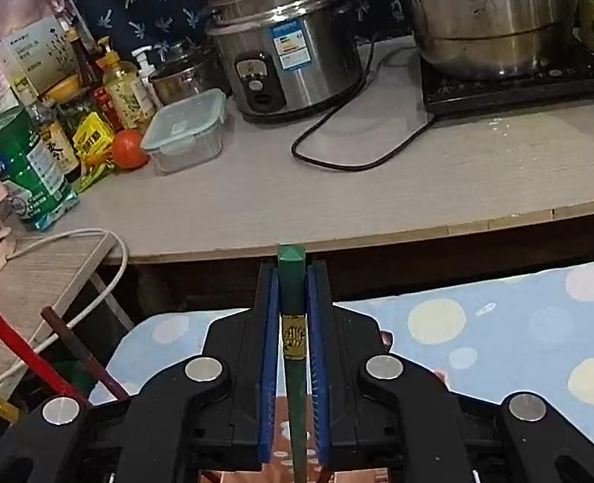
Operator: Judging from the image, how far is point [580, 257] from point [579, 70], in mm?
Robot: 273 millimeters
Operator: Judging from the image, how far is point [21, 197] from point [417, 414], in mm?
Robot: 818 millimeters
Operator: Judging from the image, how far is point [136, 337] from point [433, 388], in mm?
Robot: 524 millimeters
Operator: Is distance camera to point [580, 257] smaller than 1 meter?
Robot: Yes
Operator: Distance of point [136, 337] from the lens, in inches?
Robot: 21.3 inches
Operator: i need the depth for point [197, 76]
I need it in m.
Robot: 0.920 meters
